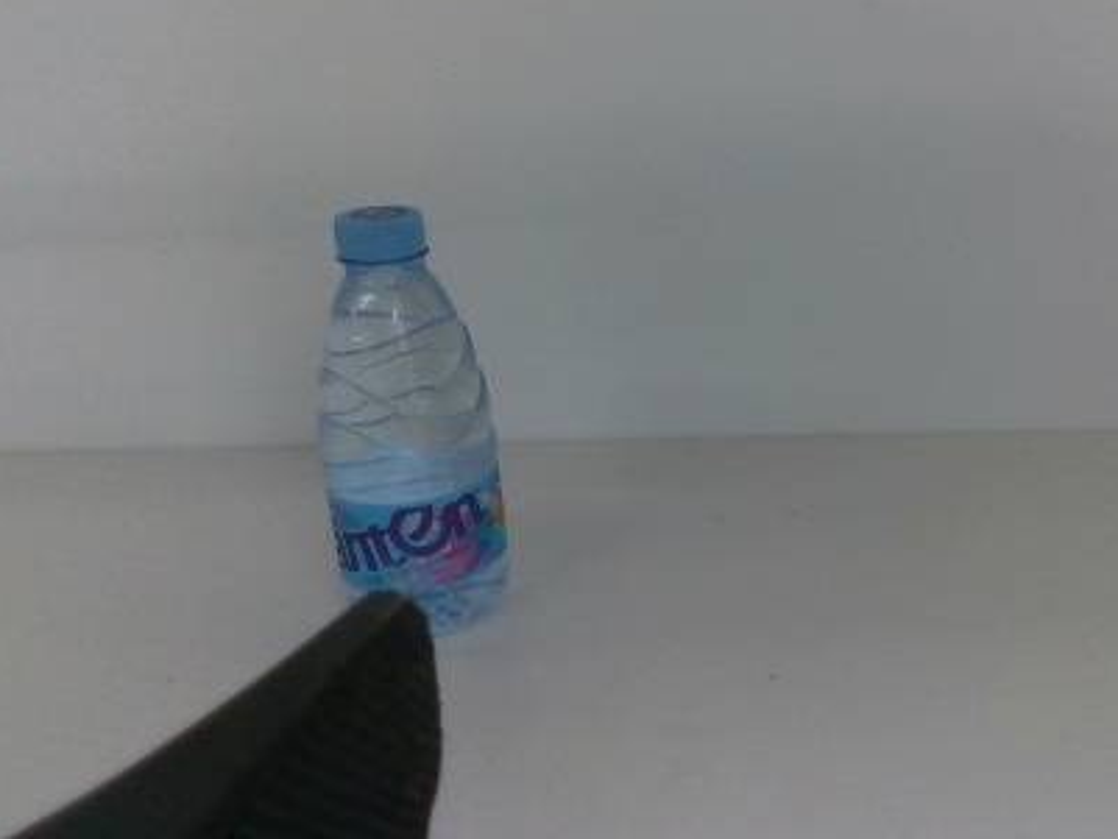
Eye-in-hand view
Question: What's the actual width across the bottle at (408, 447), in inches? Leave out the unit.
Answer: 2.5

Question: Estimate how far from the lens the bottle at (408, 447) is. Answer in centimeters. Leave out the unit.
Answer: 46.7

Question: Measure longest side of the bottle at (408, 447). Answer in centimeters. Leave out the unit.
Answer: 16.4

